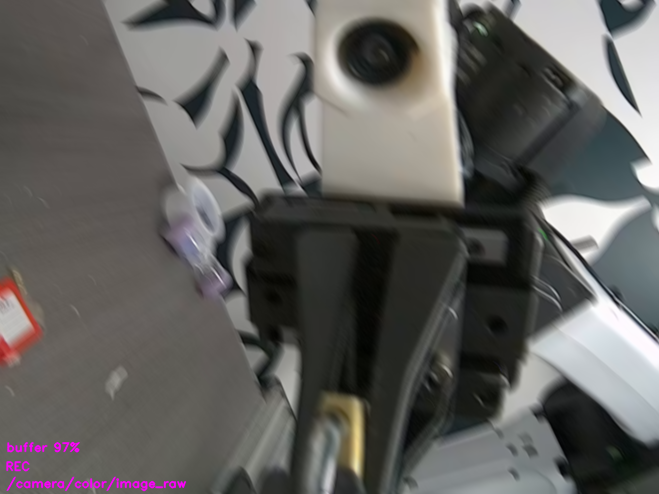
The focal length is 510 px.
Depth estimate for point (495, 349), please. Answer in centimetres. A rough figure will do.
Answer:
It's about 18 cm away.
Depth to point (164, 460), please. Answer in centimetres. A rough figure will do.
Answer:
About 49 cm.
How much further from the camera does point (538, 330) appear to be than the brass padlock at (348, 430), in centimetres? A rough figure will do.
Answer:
Estimated 18 cm.
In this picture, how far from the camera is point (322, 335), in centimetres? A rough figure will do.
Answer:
Maybe 14 cm.
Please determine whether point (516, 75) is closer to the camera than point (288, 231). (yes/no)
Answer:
no
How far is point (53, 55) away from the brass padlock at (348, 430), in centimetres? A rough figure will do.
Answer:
It comes to 58 cm.
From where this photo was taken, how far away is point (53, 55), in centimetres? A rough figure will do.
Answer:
It's about 54 cm away.
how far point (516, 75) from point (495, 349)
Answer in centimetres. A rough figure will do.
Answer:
It's about 11 cm.
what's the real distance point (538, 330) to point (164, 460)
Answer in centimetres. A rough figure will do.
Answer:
Estimated: 37 cm.
